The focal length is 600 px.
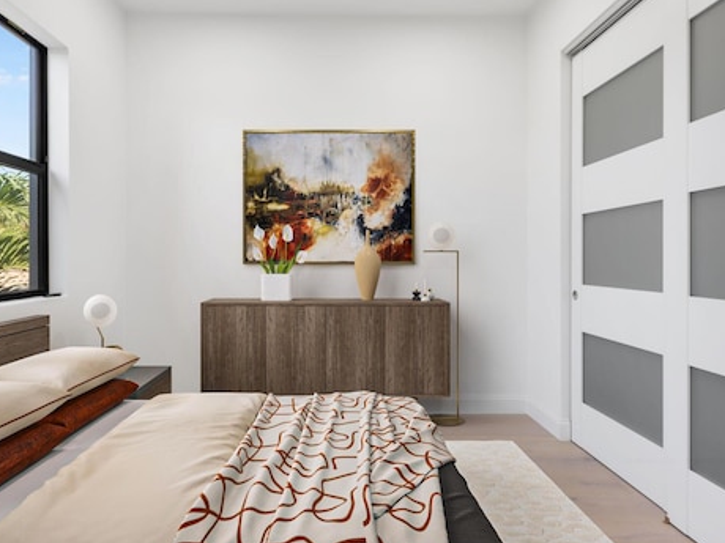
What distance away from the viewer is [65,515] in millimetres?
1347

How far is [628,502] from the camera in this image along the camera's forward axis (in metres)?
2.89

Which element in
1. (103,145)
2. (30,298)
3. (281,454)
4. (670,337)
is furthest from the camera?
(103,145)

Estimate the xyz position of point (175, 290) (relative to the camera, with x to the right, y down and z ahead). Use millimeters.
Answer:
(-1387, 140, 4376)

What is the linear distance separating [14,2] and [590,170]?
10.5 ft

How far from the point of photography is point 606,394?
11.3ft

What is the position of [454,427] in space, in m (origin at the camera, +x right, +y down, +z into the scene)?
(0.62, 1.06, 4.14)

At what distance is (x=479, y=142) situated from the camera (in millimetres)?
4503

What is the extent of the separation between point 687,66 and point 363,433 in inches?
78.2

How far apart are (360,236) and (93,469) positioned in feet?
9.83

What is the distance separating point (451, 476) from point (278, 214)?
2920mm

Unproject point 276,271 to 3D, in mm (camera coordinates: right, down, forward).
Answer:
(-607, -1, 4188)

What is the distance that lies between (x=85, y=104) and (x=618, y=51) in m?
3.11

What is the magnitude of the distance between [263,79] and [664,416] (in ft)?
11.0

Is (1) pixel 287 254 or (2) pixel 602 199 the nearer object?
(2) pixel 602 199

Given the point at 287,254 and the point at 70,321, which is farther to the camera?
the point at 287,254

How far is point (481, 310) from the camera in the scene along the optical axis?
4521 mm

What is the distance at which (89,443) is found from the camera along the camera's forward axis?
6.54ft

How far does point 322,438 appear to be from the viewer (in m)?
2.00

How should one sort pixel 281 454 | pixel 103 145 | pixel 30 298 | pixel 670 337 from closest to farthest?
pixel 281 454 < pixel 670 337 < pixel 30 298 < pixel 103 145

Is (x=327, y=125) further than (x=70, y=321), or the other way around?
(x=327, y=125)

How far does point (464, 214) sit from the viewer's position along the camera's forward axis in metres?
4.50

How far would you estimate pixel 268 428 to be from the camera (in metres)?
2.12
